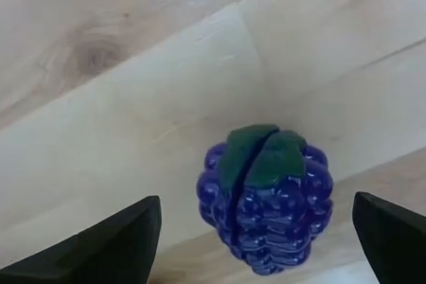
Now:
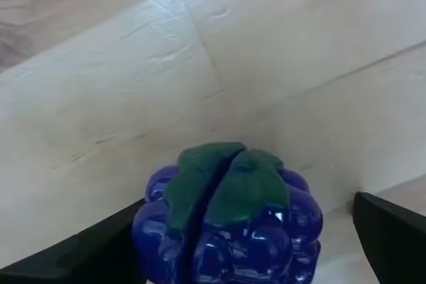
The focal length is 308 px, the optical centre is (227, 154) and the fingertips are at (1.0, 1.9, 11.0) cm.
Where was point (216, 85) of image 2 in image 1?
[263, 79]
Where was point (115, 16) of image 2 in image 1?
[189, 27]
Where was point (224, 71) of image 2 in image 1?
[270, 67]
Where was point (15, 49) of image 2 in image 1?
[115, 54]
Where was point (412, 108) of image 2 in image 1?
[420, 90]
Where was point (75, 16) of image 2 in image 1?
[159, 28]
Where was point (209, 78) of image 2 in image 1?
[258, 73]
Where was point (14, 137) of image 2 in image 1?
[112, 121]
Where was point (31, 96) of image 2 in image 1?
[125, 89]
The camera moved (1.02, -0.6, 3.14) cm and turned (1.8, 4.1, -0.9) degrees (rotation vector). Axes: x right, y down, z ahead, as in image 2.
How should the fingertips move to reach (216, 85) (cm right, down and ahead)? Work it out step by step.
Match in image 1: (263, 79)
Lens distortion: small
Corrected for the turn = (263, 79) rotated by (-1.8, -4.1, 0.9) degrees = (242, 90)
Parallax in x = 242 − 216 = 26 px
Pixels from centre = 242 − 227 = 15 px
Depth = (focal length × move right − pixels from centre × move ahead) / parallax = (308 × 1.02 − 15 × 3.14) / 26 = (314.16 − 47.1) / 26 = 267.06 / 26 = 10.3 cm
Right of the camera = (x − centre x) × depth / focal length = (216 − 227) × 10.3 / 308 = -0.4 cm
Down from the camera = (y − centre y) × depth / focal length = (85 − 154) × 10.3 / 308 = -2.3 cm
Offset = (right, down, depth) − fingertips = (-0.4, -2.3, 10.3) − (1.0, 1.9, 11.0) = (-1.4, -4.2, -0.7) cm
Is that point where the fingertips would close? no
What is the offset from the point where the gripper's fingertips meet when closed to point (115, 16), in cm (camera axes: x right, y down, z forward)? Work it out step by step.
Match in image 1: (189, 27)
Lens distortion: small
Corrected for the turn = (189, 27) rotated by (-1.8, -4.1, 0.9) degrees = (169, 36)
Parallax in x = 169 − 115 = 54 px
Pixels from centre = 169 − 227 = -58 px
Depth = (focal length × move right − pixels from centre × move ahead) / parallax = (308 × 1.02 − (-58) × 3.14) / 54 = (314.16 − (-182.12)) / 54 = 496.28 / 54 = 9.2 cm
Right of the camera = (x − centre x) × depth / focal length = (115 − 227) × 9.2 / 308 = -3.3 cm
Down from the camera = (y − centre y) × depth / focal length = (16 − 154) × 9.2 / 308 = -4.1 cm
Offset = (right, down, depth) − fingertips = (-3.3, -4.1, 9.2) − (1.0, 1.9, 11.0) = (-4.3, -6.0, -1.8) cm
Is that point where the fingertips would close? no
